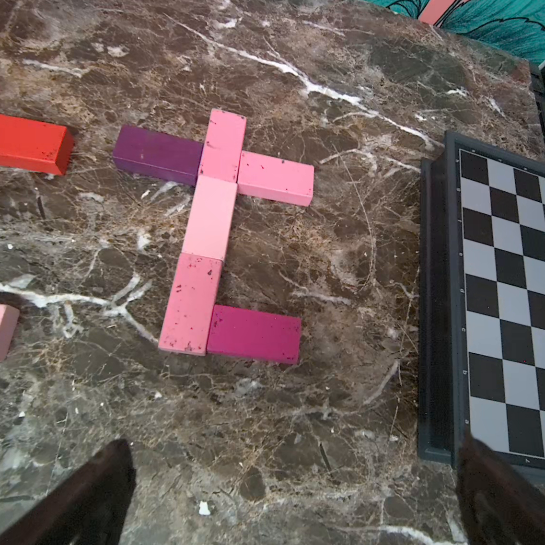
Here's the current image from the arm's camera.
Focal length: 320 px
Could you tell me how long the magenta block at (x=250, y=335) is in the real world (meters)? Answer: 0.060
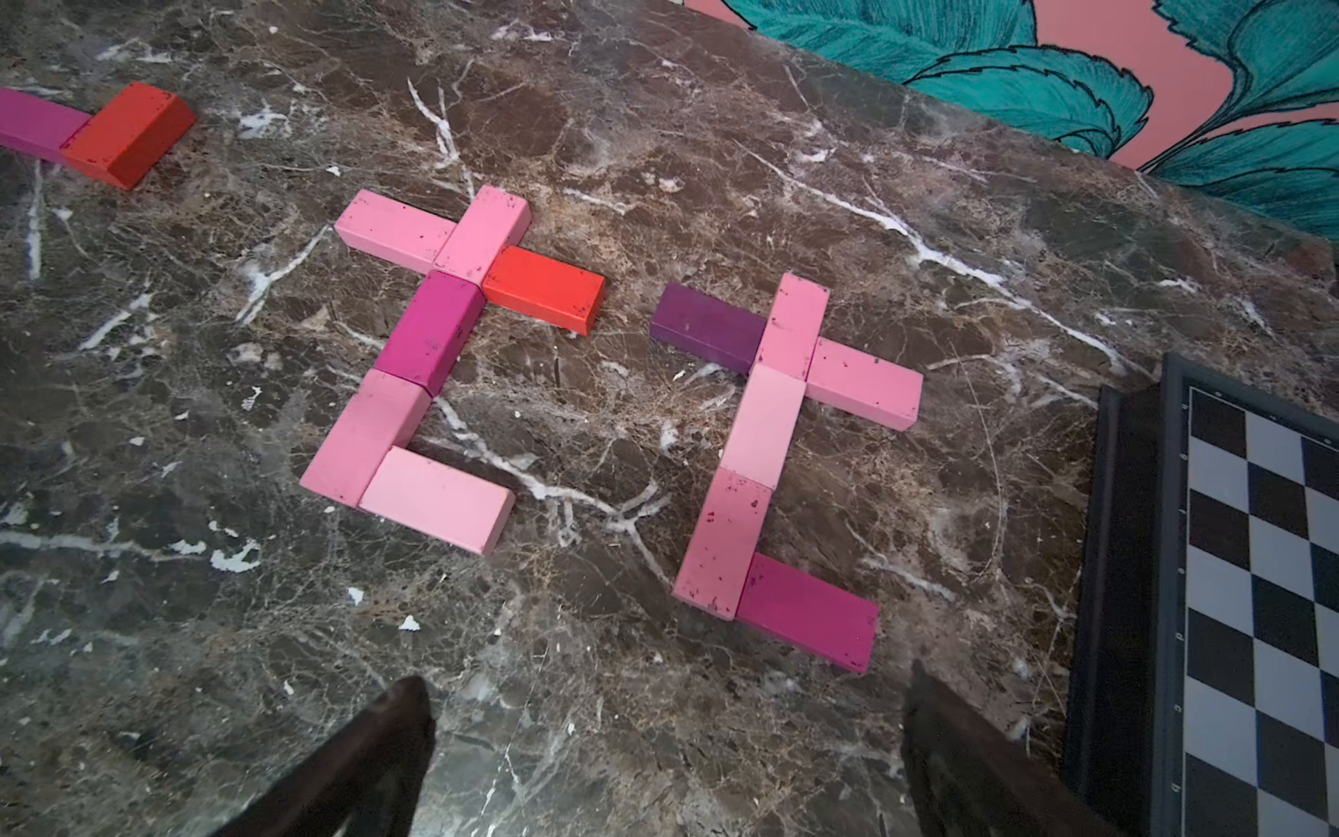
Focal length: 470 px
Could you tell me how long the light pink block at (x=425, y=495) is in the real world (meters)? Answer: 0.063
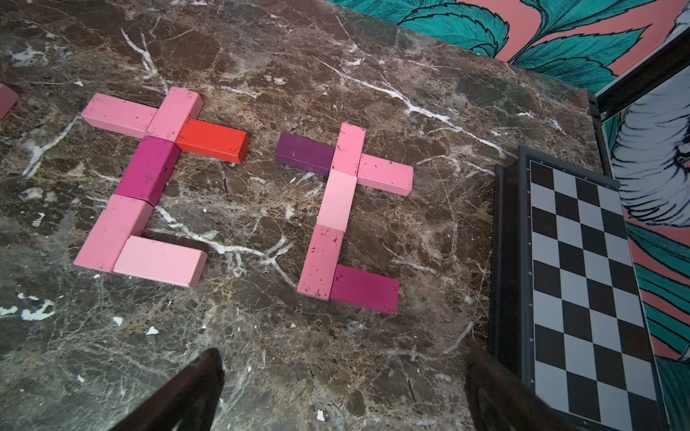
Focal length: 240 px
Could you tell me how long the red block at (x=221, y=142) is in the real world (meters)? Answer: 0.066
